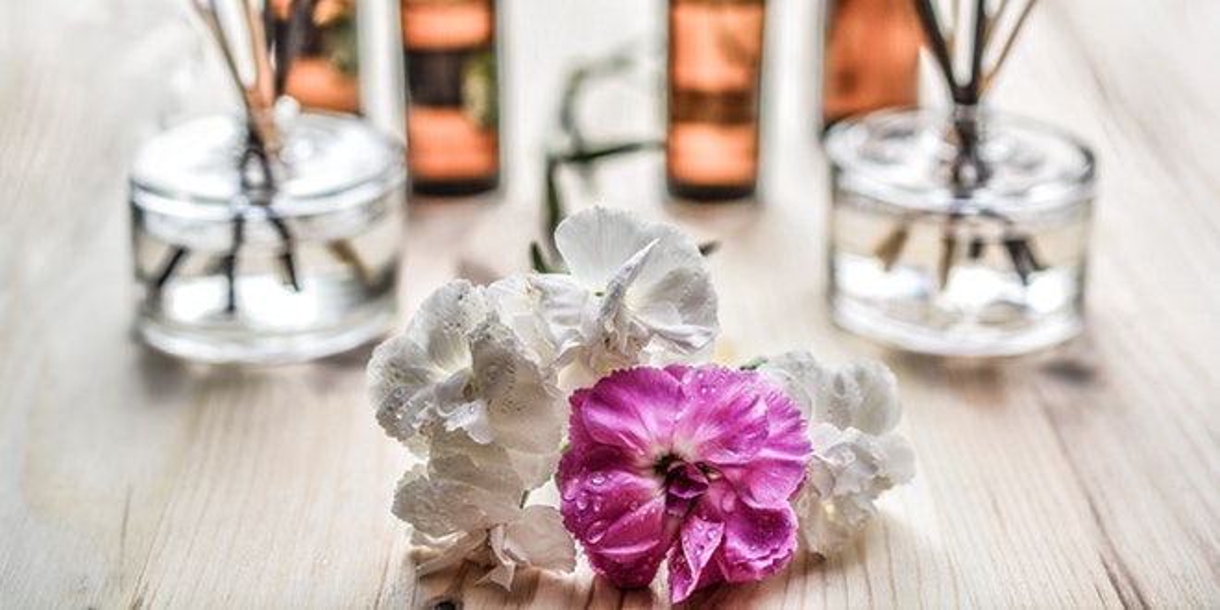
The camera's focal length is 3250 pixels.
the glass diffuser jar at pixel (267,241) aperture needed (centimetres) = 7.9
real length of the white flower at pixel (620,294) (centimetres) = 5.4
the pink carnation flower at pixel (684,475) width (centimetres) = 5.6
dist the white carnation at pixel (843,442) to the pink carnation flower at pixel (684,475) (centimetres) = 4.3
distance camera to the glass diffuser jar at pixel (267,241) (centimetres) = 93.7
